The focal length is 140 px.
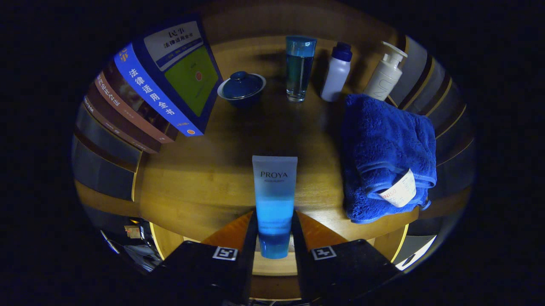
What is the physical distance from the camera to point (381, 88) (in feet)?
0.51

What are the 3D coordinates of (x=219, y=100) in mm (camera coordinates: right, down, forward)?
(-105, -124, 226)

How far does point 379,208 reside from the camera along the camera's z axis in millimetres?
105

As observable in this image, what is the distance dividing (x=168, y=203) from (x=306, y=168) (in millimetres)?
217

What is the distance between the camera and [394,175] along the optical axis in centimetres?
9.5

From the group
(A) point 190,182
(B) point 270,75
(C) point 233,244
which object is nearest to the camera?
(C) point 233,244

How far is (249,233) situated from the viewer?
9.7cm

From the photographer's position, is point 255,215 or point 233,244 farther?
point 255,215

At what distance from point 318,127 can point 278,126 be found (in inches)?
2.35

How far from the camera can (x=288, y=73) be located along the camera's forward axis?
164 mm

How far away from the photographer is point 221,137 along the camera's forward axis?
19.8 centimetres

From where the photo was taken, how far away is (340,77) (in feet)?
0.51

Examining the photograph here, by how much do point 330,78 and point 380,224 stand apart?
25.9 cm

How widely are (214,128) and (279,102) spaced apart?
0.12 metres

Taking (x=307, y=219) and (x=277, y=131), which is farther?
(x=277, y=131)

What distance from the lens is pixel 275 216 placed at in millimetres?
118

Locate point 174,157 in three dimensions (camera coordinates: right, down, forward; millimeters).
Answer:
(-168, -1, 189)
